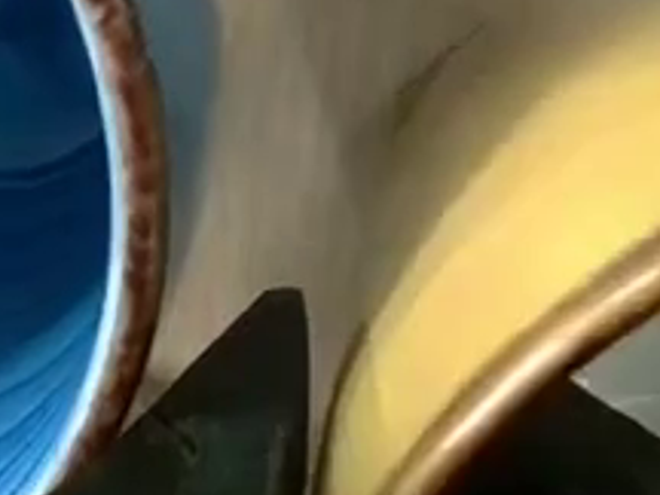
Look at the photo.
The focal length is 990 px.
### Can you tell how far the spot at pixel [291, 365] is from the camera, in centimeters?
Roughly 8.6cm from the viewpoint.

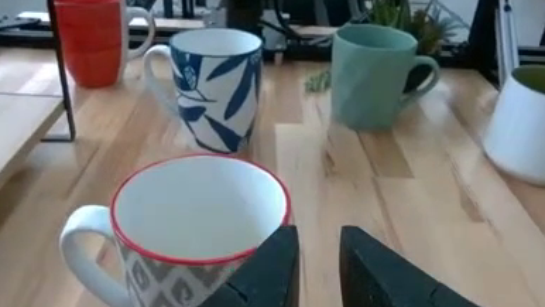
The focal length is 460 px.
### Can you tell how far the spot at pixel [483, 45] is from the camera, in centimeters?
Roughly 67.8cm from the viewpoint.

